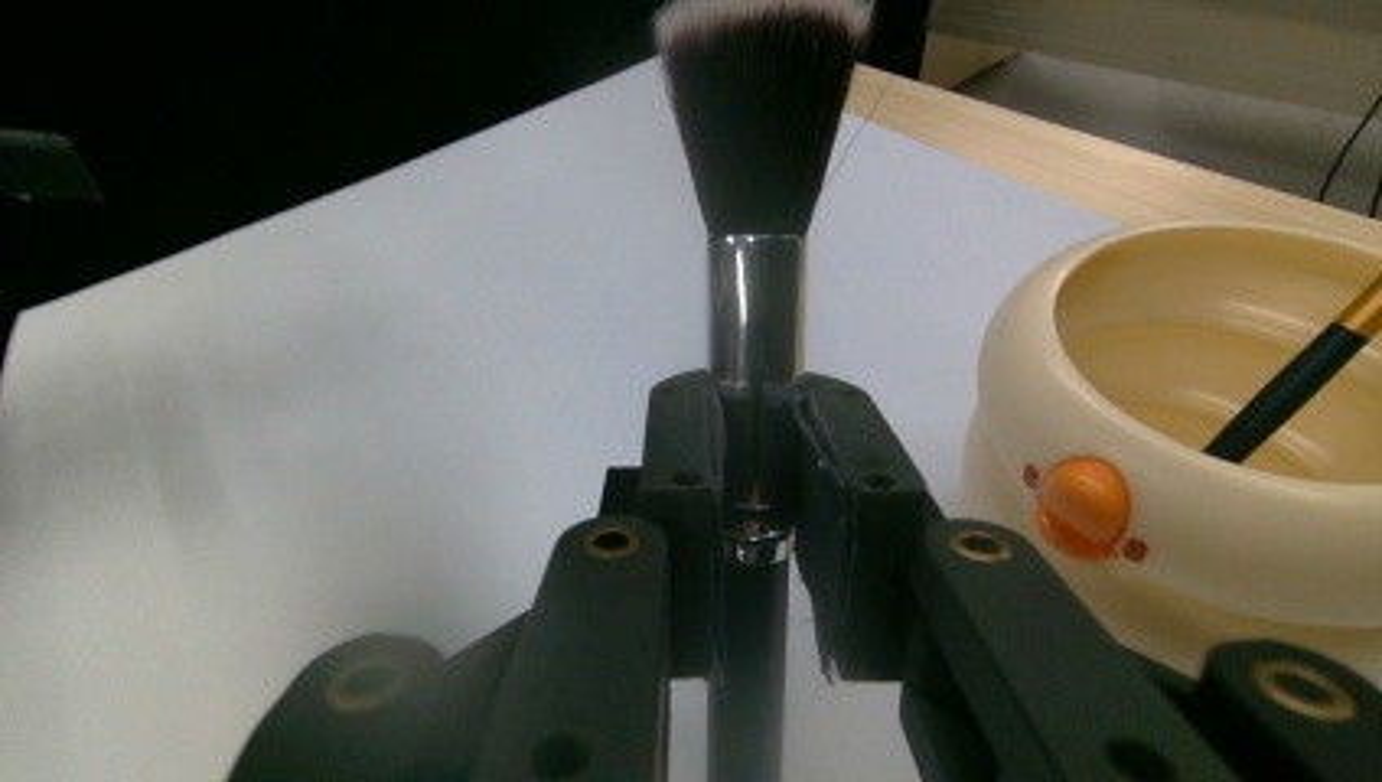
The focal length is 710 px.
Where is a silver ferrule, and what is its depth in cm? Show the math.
Pixel: (754, 259)
Endpoints: (757, 236), (757, 386)
Size in the image = 386 - 236 = 150 px
Physical size ~ 1.8 cm
Distance = focal length * physical size / size in the image = 710 * 1.8 / 150 = 8.5 cm
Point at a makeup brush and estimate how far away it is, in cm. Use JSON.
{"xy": [1354, 327], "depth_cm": 14.8}
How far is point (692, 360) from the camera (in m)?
0.310
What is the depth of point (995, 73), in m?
1.892
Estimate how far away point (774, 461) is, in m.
0.087
